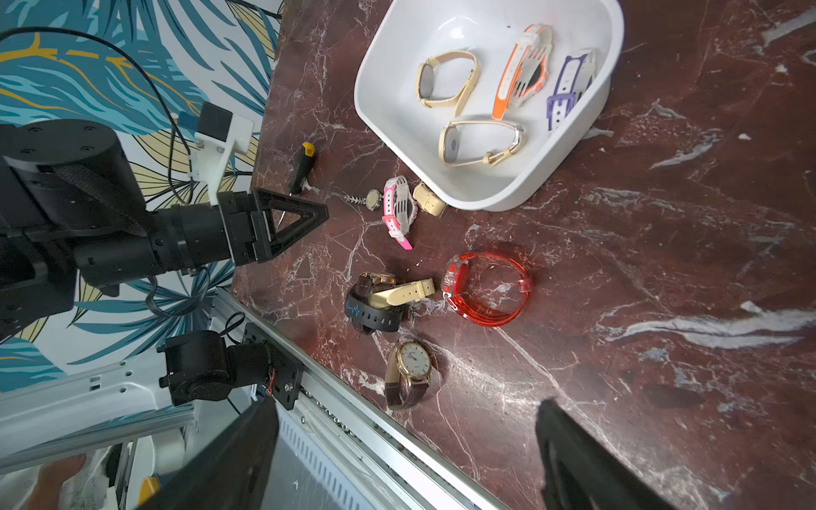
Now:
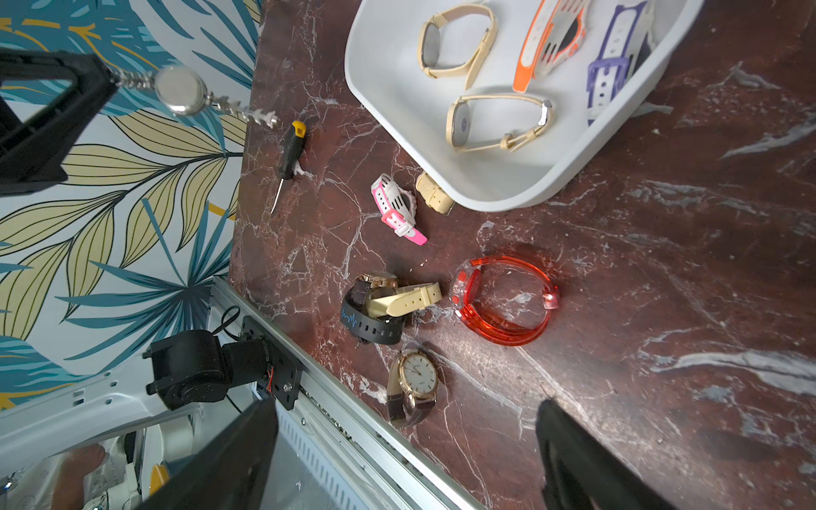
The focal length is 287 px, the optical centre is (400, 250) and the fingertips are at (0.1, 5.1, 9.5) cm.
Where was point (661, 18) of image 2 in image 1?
[597, 66]
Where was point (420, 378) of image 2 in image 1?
[415, 362]
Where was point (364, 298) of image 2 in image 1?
[367, 292]
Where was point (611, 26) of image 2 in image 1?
[563, 70]
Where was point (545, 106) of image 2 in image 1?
[517, 130]
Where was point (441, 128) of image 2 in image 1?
[434, 148]
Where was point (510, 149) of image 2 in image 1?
[491, 164]
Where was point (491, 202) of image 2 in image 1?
[474, 202]
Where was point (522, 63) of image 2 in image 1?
[499, 97]
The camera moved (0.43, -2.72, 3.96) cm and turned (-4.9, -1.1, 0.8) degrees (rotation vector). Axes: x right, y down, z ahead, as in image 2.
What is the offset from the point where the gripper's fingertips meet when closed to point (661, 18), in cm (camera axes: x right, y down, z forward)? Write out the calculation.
Match in image 1: (597, 66)
Lens distortion: small
Without the rotation = (597, 66) rotated by (4.9, 1.1, -0.8) degrees = (615, 23)
Parallax in x = 615 − 661 = -46 px
Pixels from centre = 615 − 400 = 215 px
Depth = (focal length × move right − pixels from centre × move ahead) ÷ parallax = (287 × 0.43 − 215 × 3.96) ÷ (-46) = (123.41 − 851.4) ÷ (-46) = -727.99 ÷ (-46) = 15.8 cm
Right of the camera ≈ 14.4 cm
Down from the camera ≈ -11.9 cm
From the fingertips = (right, down, depth) − fingertips = (14.4, -11.9, 15.8) − (0.1, 5.1, 9.5) = (14.3, -17.0, 6.3) cm
Between the fingers? no
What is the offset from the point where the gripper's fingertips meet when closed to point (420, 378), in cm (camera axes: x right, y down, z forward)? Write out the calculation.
Match in image 1: (415, 362)
Lens distortion: small
Without the rotation = (415, 362) rotated by (4.9, 1.1, -0.8) degrees = (421, 334)
Parallax in y = 334 − 378 = -44 px
Pixels from centre = 334 − 250 = 84 px
Depth = (focal length × move down − pixels from centre × move ahead) ÷ parallax = (287 × (-2.72) − 84 × 3.96) ÷ (-44) = (-780.64 − 332.64) ÷ (-44) = -1113.28 ÷ (-44) = 25.3 cm
Right of the camera ≈ 1.7 cm
Down from the camera ≈ 10.5 cm
From the fingertips = (right, down, depth) − fingertips = (1.7, 10.5, 25.3) − (0.1, 5.1, 9.5) = (1.6, 5.4, 15.8) cm
Between the fingers? no
